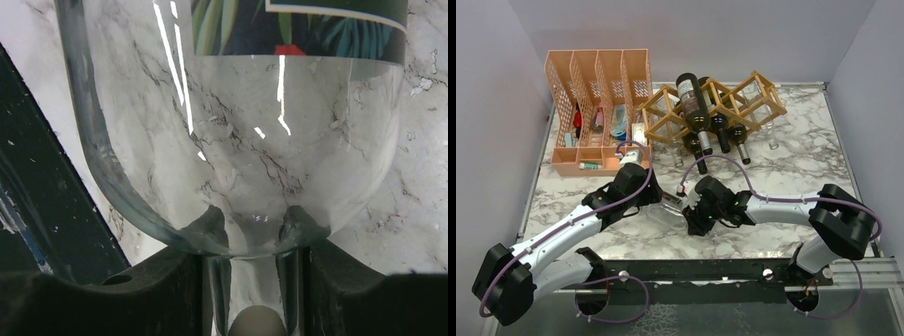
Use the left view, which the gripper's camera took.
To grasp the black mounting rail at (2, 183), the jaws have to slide left.
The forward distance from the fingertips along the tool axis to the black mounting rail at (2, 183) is forty-six millimetres.
